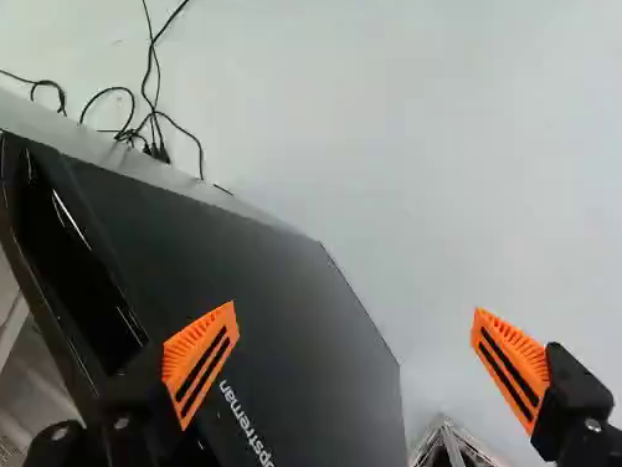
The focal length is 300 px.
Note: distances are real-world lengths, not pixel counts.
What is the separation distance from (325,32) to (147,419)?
3.992 feet

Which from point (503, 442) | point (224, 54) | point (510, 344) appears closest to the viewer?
point (510, 344)

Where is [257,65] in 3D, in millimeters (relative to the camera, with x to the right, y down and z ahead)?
(-180, -589, 1114)

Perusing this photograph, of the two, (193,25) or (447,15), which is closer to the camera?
(447,15)

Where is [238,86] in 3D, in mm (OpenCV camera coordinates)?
(-245, -515, 1123)

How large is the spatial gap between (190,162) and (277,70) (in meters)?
0.443

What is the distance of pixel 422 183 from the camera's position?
0.906 metres

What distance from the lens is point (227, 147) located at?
1.105 metres

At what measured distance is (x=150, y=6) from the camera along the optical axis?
1.267 metres

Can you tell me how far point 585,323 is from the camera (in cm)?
72.8

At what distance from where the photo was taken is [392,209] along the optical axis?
922 mm

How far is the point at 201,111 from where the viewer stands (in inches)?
45.27

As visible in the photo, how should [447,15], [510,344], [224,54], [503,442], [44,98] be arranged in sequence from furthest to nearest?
[44,98] > [224,54] > [447,15] > [503,442] > [510,344]

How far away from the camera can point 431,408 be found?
0.816 meters

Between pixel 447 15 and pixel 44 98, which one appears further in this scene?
pixel 44 98

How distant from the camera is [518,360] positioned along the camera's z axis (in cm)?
11.7

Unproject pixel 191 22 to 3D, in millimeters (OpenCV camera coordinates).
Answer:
(-431, -775, 1207)

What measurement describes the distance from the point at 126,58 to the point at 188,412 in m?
1.494

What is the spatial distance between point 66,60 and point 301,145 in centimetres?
105.7

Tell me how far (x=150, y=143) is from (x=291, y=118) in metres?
0.529

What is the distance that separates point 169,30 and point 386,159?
3.168ft

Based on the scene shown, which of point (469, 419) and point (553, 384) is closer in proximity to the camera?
point (553, 384)

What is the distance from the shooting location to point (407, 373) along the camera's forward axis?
2.775 feet
